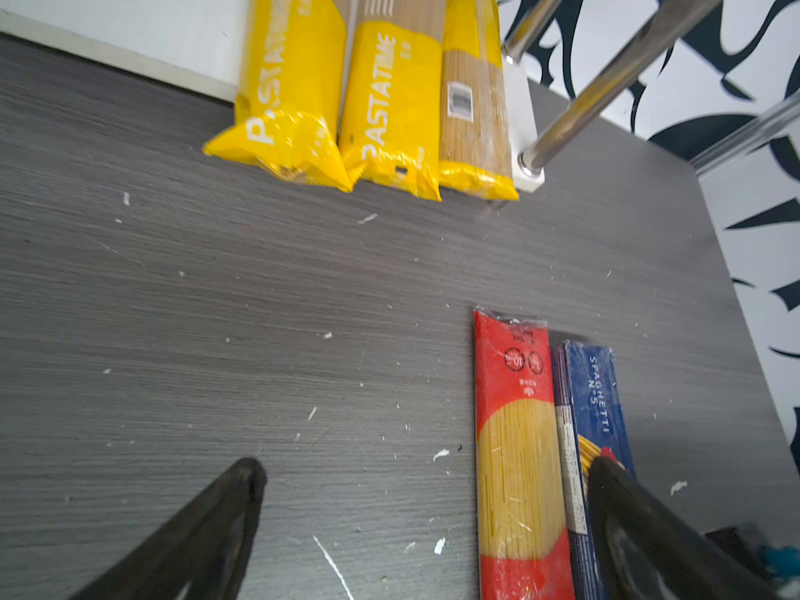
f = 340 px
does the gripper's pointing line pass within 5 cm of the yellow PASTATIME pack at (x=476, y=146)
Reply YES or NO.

NO.

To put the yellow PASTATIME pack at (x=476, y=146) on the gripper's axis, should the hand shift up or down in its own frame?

Up.

